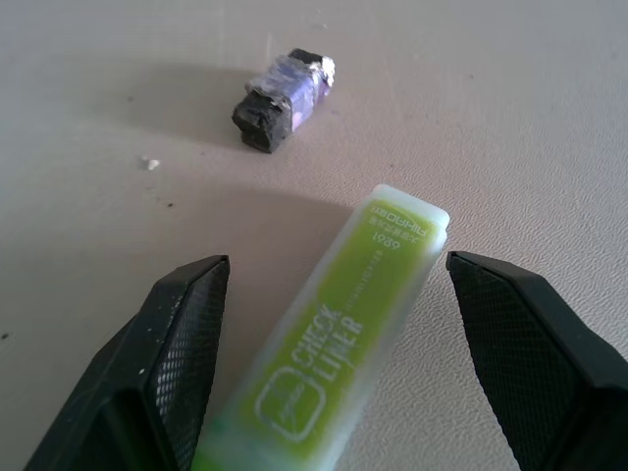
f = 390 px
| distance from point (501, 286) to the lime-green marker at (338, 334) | 3 centimeters |
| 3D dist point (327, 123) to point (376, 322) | 8 centimeters |
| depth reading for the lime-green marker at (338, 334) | 8 centimeters |
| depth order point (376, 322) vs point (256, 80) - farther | Point (256, 80) |
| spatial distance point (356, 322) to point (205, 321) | 3 centimeters |
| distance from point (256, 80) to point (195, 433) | 10 centimeters |
